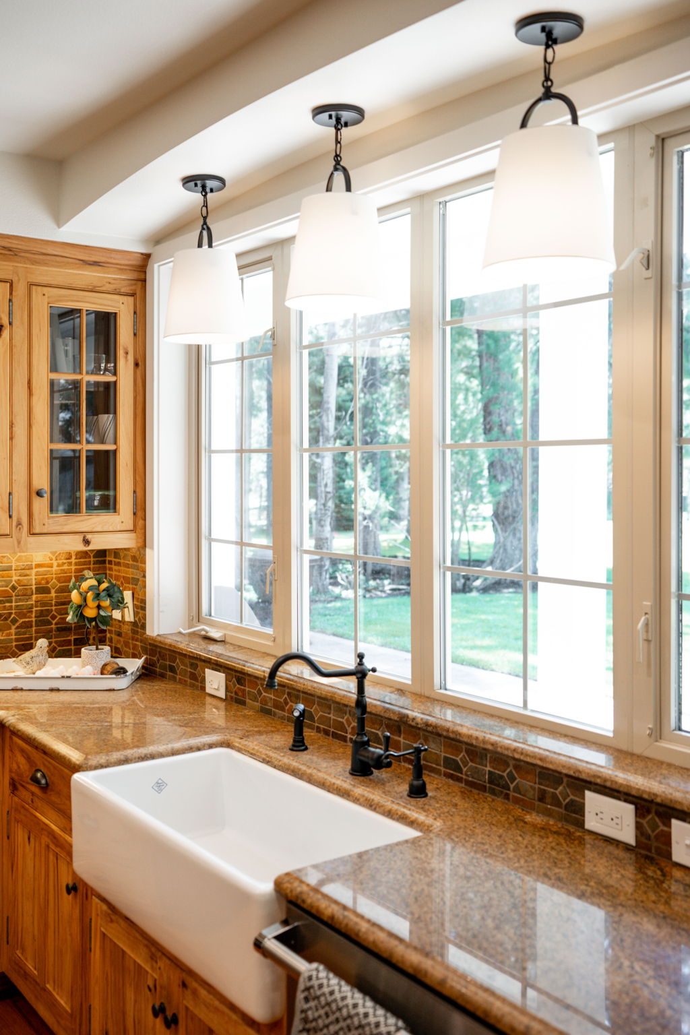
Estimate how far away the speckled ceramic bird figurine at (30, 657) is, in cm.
319.1
